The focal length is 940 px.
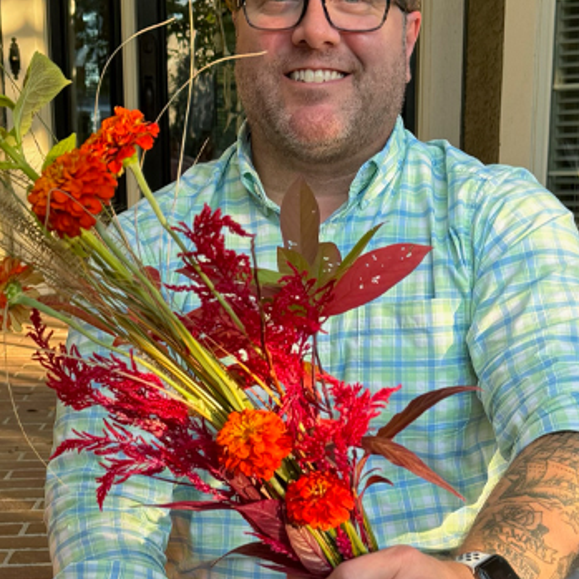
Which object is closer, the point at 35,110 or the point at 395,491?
the point at 35,110

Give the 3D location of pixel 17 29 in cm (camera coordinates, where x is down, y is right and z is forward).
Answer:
(-156, -163, 567)

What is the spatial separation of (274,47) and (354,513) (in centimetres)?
88

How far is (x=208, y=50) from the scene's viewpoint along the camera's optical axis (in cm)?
660

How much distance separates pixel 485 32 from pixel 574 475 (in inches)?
189

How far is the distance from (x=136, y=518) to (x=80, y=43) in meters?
5.44

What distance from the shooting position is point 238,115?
6357mm

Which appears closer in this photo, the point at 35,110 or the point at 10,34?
the point at 35,110

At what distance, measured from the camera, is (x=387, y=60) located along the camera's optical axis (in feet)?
5.12

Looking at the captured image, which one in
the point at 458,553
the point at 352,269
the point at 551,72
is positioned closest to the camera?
the point at 352,269

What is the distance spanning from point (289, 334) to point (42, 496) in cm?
212

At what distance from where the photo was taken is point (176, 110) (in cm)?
633

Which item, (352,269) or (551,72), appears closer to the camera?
(352,269)

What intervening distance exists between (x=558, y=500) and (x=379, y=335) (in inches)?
15.9

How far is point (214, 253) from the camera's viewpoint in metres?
0.83

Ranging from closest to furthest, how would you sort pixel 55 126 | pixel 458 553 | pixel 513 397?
pixel 458 553
pixel 513 397
pixel 55 126

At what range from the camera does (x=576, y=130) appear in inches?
198

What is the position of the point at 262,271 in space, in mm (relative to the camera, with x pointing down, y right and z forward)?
(-17, -24, 858)

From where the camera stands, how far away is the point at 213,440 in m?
0.87

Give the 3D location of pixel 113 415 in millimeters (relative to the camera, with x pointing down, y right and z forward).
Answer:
(124, -173, 925)

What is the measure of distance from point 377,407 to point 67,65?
19.1ft

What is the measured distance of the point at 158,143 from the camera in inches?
257

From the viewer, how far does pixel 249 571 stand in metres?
1.35
